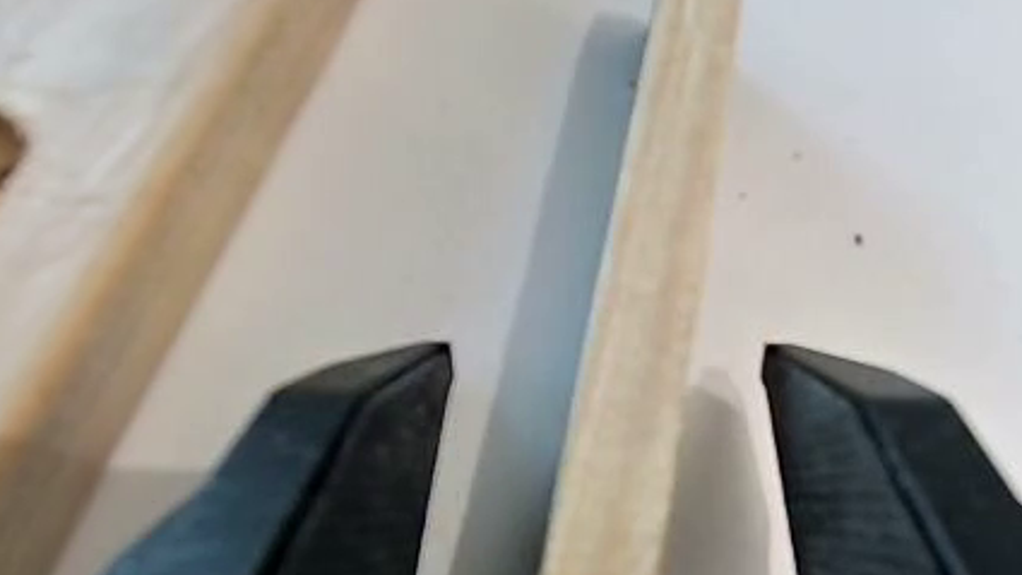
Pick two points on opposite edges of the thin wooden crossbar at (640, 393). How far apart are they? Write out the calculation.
Actual size ≈ 1.2 cm
Edge pixels: (577, 381), (683, 402)
Size in pixels = √((683 - 577)² + (402 - 381)²) = 108 px
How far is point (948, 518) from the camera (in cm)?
5.9
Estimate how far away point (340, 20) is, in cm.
10.7
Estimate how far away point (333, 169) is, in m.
0.102
